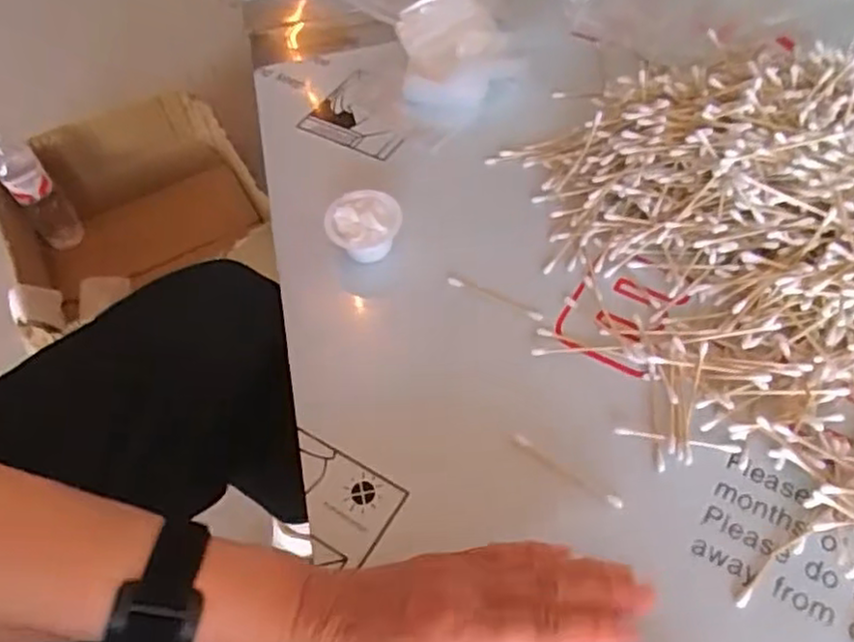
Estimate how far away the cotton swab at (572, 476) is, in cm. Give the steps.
Edges: (511, 437), (622, 508)
True size ≈ 7.6 cm
Size in pixels = √((622 − 511)² + (508 − 437)²) = 132 px
Focal length ≈ 690 px
Distance from the camera = focal length × true size ÷ size in pixels = 690 × 7.6 ÷ 132 = 39.7 cm
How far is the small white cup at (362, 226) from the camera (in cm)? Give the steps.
Edges: (323, 223), (402, 223)
True size ≈ 5.6 cm
Size in pixels = 402 − 323 = 79 px
Distance from the camera = focal length × true size ÷ size in pixels = 690 × 5.6 ÷ 79 = 48.9 cm
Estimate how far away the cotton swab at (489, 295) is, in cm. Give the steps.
Edges: (447, 277), (543, 317)
True size ≈ 7.1 cm
Size in pixels = √((543 − 447)² + (317 − 277)²) = 104 px
Distance from the camera = focal length × true size ÷ size in pixels = 690 × 7.1 ÷ 104 = 47.1 cm
